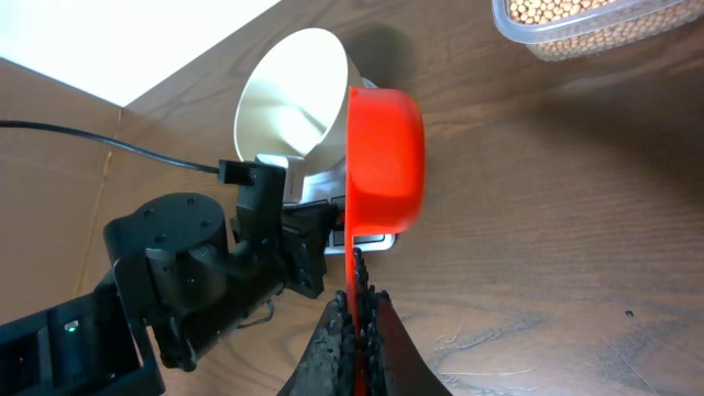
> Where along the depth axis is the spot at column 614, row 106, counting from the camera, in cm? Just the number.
28.8
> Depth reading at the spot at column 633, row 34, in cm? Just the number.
27.2
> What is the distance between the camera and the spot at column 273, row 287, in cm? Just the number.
30.4
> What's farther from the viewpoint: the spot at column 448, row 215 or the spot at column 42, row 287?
spot at column 42, row 287
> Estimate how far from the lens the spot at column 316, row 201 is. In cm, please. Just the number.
42.8
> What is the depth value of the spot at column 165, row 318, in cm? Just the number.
23.5
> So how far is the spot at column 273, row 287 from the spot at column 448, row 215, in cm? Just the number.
17.8
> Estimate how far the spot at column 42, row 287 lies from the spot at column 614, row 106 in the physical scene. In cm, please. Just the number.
107.7
